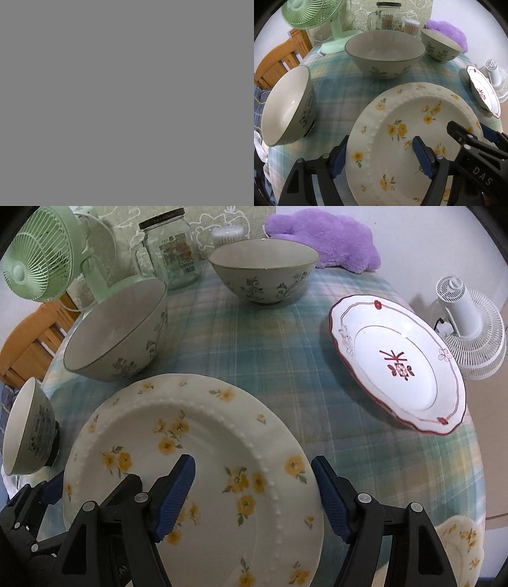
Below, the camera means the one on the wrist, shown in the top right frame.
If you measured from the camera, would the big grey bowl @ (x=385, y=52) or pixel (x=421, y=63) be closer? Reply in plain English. The big grey bowl @ (x=385, y=52) and pixel (x=421, y=63) differ in depth, and the closer of them is the big grey bowl @ (x=385, y=52).
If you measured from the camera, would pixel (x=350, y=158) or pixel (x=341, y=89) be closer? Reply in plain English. Pixel (x=350, y=158) and pixel (x=341, y=89) differ in depth, and the closer of them is pixel (x=350, y=158).
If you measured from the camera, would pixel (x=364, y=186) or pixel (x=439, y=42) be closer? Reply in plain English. Pixel (x=364, y=186) and pixel (x=439, y=42) differ in depth, and the closer of them is pixel (x=364, y=186).
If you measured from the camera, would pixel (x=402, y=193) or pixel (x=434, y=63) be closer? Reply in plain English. Pixel (x=402, y=193) and pixel (x=434, y=63) differ in depth, and the closer of them is pixel (x=402, y=193).
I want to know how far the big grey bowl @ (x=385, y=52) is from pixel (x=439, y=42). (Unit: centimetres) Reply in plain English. Taking depth into account, the big grey bowl @ (x=385, y=52) and pixel (x=439, y=42) are 12.3 centimeters apart.
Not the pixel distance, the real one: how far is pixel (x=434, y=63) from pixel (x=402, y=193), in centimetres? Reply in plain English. The distance from pixel (x=434, y=63) to pixel (x=402, y=193) is 28.2 centimeters.
